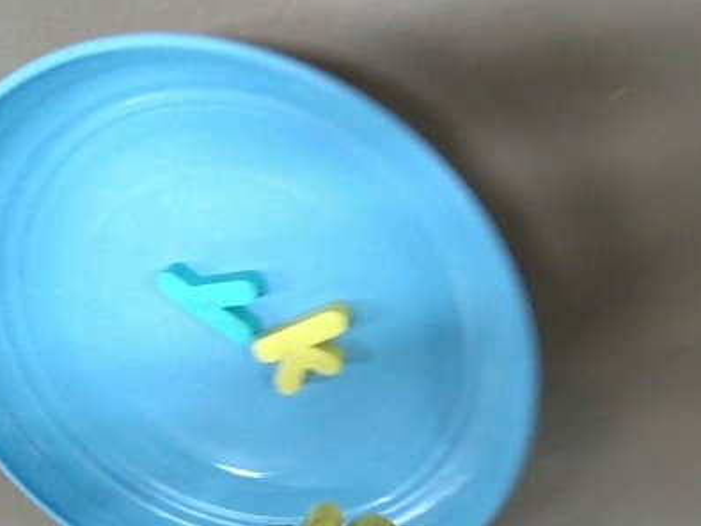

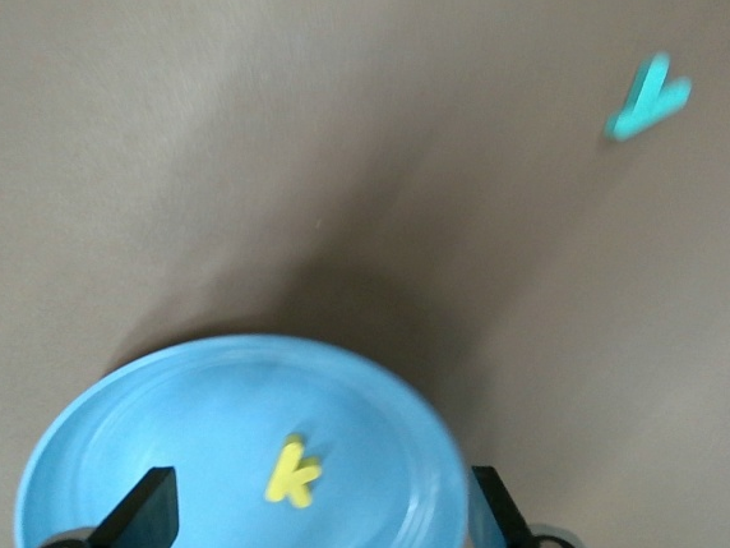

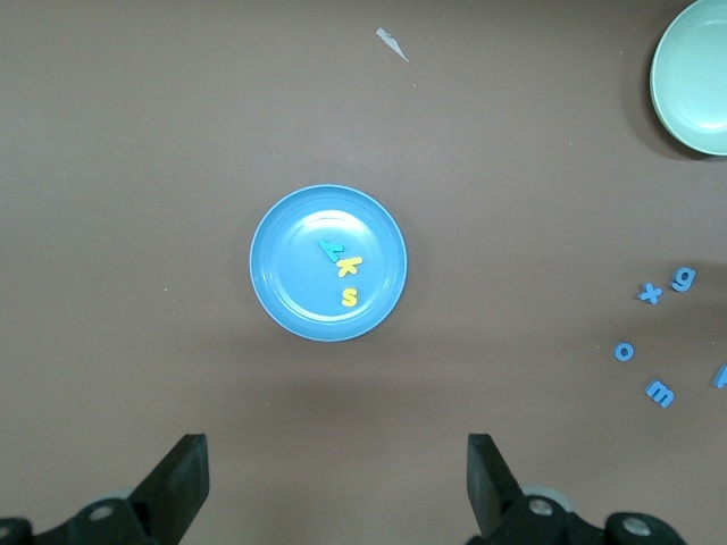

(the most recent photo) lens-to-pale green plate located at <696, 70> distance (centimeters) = 56.3
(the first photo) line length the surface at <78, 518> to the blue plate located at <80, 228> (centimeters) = 11.1
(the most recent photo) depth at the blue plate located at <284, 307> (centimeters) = 56.7
